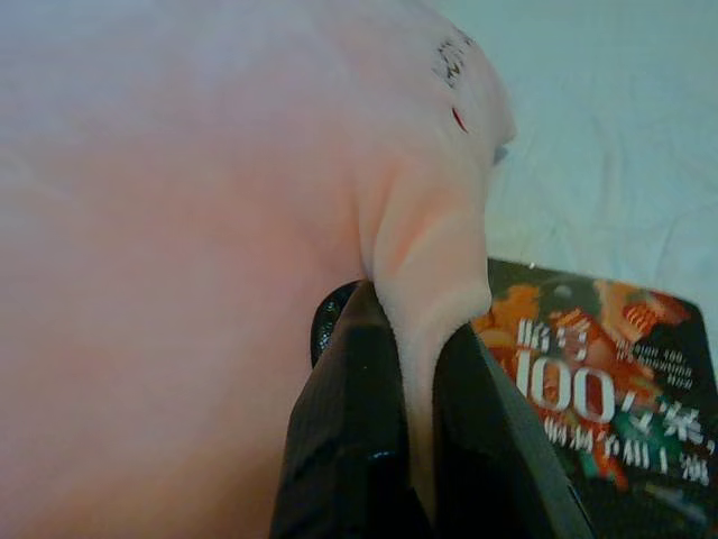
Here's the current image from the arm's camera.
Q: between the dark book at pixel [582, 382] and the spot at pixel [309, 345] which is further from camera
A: The dark book at pixel [582, 382].
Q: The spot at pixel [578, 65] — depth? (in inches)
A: 13.8 inches or so.
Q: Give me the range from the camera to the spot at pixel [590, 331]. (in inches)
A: The camera is 7.5 inches from the spot at pixel [590, 331].
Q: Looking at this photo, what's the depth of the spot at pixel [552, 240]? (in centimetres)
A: The camera is 23.3 centimetres from the spot at pixel [552, 240].
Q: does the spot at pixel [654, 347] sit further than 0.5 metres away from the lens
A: No
